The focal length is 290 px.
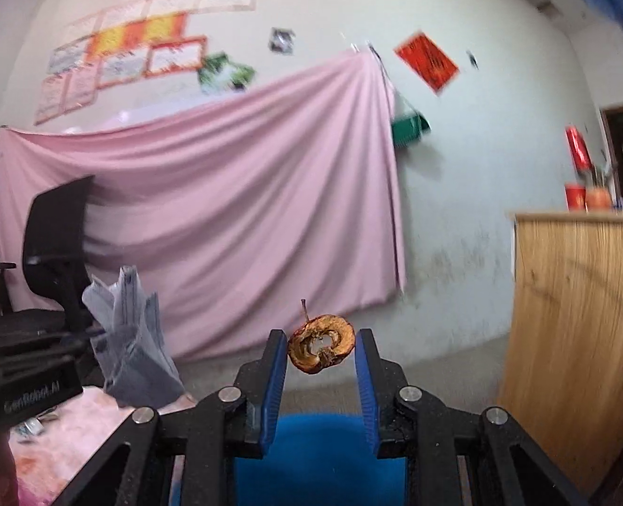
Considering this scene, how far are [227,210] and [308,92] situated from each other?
0.59 m

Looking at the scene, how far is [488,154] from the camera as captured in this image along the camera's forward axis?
4.329ft

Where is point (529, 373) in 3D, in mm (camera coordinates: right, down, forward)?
(484, 261, 464)

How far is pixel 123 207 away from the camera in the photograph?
0.94 meters

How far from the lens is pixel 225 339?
1.02 meters

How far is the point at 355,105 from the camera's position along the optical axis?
1.09 meters

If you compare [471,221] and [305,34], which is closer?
[305,34]

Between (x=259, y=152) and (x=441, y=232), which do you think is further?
(x=441, y=232)

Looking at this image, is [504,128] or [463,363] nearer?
[463,363]

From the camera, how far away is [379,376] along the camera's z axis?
0.09m

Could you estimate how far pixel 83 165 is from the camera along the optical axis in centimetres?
83.9

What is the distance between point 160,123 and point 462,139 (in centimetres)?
140.9

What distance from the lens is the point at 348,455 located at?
0.31 metres

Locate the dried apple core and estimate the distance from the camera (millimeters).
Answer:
(320,350), 118 millimeters

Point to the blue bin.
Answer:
(318, 476)

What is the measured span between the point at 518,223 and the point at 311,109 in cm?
88.2

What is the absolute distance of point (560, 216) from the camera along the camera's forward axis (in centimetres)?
38.9

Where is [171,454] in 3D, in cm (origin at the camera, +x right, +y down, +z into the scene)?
(-4.2, 5.9, 6.3)

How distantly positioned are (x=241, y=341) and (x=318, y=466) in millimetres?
781
